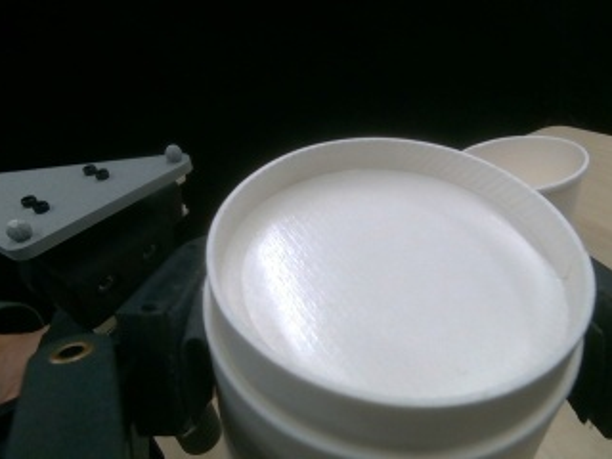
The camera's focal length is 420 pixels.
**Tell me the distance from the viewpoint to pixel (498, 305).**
around 2.6 in

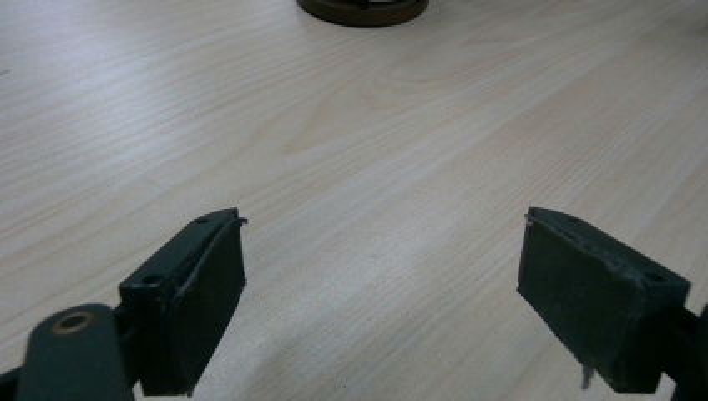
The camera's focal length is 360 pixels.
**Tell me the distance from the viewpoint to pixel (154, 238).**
around 5.6 in

